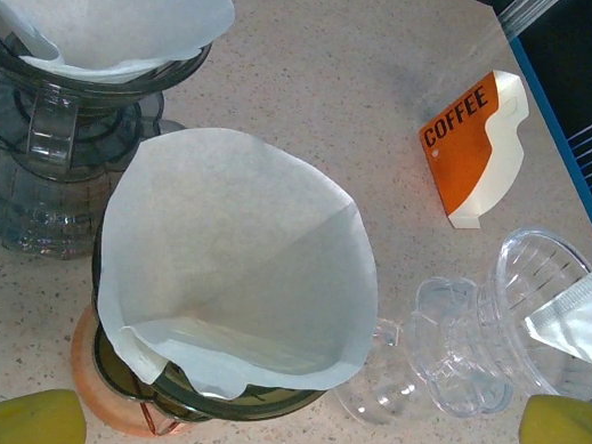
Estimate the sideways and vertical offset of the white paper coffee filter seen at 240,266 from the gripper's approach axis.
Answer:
left 2.8 centimetres; down 2.6 centimetres
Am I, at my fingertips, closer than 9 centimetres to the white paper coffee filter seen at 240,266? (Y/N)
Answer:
N
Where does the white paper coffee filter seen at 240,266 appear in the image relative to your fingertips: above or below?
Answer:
above
